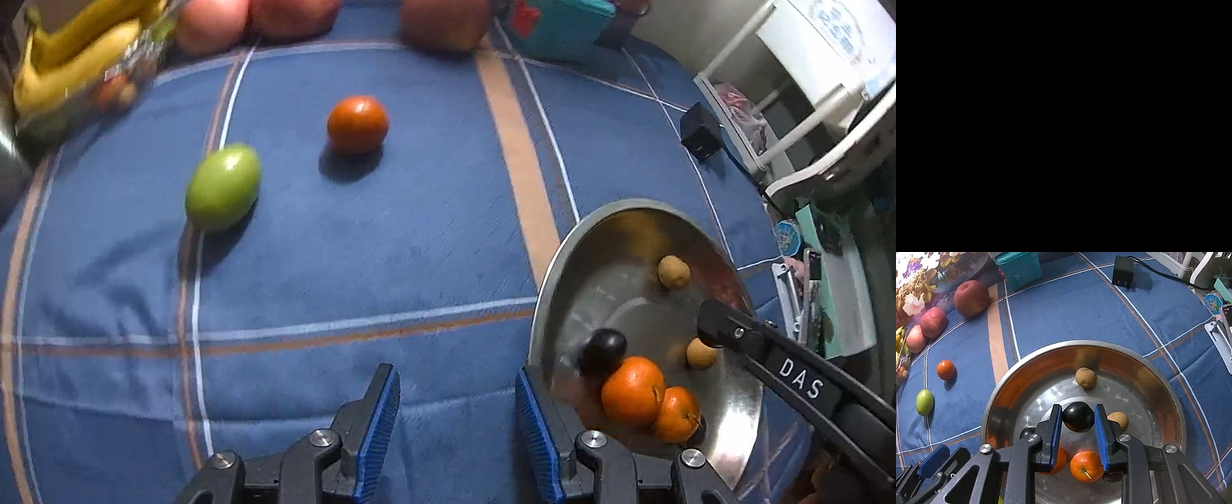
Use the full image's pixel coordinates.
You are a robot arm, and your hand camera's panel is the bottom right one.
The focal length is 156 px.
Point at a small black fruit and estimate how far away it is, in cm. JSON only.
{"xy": [1078, 416], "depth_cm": 10.9}
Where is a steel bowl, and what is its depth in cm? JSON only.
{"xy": [1166, 387], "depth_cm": 15.1}
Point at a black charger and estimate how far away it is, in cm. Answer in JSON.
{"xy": [1123, 272], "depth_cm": 22.5}
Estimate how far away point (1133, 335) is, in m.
0.21
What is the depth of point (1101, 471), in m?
0.13
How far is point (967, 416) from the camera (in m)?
0.18
